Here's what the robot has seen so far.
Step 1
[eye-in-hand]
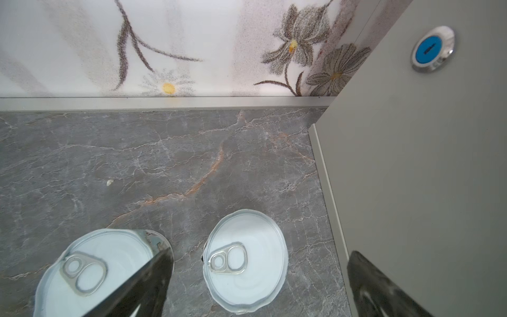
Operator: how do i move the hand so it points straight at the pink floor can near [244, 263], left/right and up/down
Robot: Move 0.5 inches to the left and 2.3 inches down.
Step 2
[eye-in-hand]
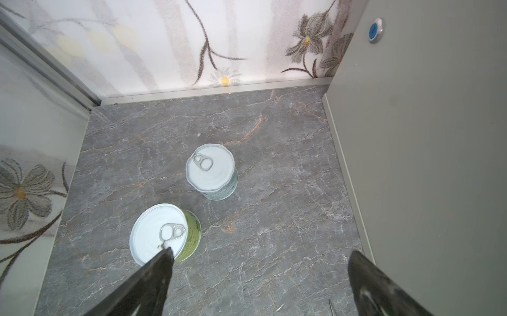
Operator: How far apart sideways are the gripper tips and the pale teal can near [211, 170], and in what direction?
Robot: 2.8 inches to the left or so.
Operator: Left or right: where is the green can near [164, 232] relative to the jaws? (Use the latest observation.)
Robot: Hmm, left.
